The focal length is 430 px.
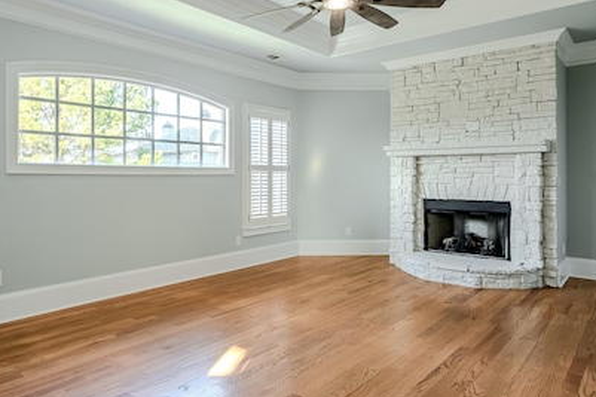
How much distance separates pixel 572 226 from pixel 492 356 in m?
3.51

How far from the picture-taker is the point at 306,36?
17.5 ft

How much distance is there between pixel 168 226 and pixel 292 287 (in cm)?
162

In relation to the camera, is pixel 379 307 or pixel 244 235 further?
pixel 244 235

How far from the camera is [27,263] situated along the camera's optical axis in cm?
372

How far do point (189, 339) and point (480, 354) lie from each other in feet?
7.12

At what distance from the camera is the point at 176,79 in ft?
16.6

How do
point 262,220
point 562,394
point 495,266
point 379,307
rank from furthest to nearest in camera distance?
1. point 262,220
2. point 495,266
3. point 379,307
4. point 562,394

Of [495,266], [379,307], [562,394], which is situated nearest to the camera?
[562,394]

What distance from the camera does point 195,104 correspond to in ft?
17.8

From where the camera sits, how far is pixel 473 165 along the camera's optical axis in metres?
5.79

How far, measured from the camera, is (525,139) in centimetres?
536

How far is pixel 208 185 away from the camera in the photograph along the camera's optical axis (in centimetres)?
556

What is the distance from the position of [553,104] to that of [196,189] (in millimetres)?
4266

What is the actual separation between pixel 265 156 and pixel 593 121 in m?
4.23

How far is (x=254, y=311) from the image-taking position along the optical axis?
4147mm

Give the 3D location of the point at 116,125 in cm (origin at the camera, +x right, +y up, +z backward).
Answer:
(-198, 79, -450)

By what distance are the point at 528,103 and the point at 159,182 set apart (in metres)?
4.41

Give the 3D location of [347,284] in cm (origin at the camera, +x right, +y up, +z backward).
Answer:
(55, -101, -526)

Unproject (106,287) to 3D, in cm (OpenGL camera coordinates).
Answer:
(-201, -93, -436)

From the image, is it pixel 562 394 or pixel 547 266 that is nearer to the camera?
pixel 562 394

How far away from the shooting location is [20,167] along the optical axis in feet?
12.0

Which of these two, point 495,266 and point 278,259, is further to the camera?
point 278,259
